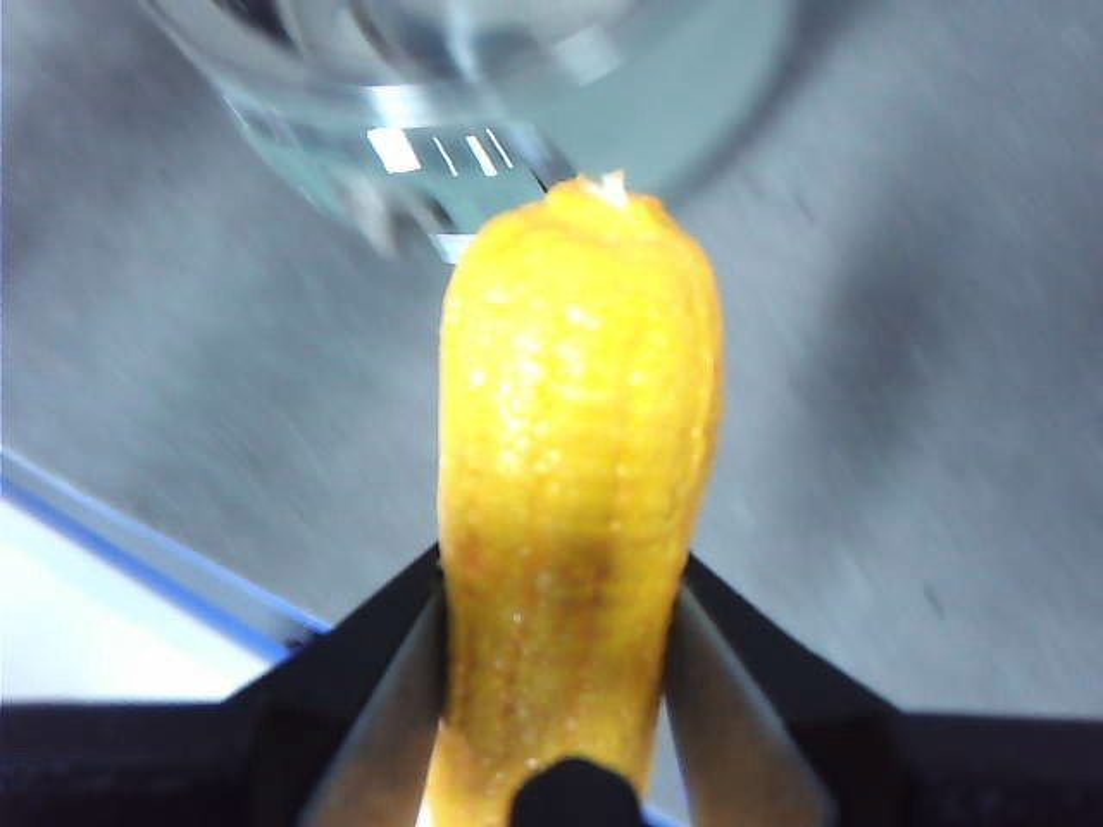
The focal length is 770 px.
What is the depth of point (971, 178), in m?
0.33
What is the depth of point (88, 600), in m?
0.37
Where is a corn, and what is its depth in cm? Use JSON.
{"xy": [579, 326], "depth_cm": 9.3}
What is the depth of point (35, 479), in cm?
38.0
